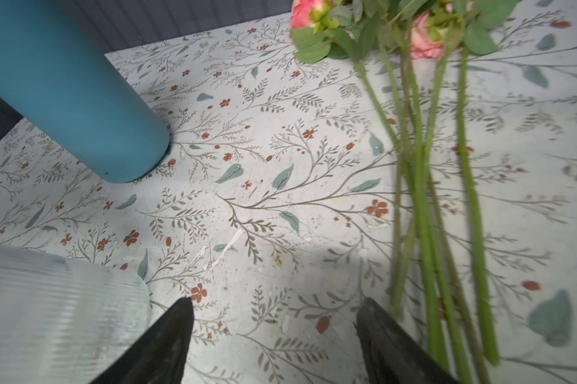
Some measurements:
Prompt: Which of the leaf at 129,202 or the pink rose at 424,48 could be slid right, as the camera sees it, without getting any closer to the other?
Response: the pink rose

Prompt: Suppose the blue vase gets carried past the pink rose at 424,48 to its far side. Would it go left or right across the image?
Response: right

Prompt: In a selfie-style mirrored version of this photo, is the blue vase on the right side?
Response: yes

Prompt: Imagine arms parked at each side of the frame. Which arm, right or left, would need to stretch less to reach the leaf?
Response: left

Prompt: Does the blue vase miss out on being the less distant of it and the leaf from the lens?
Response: no

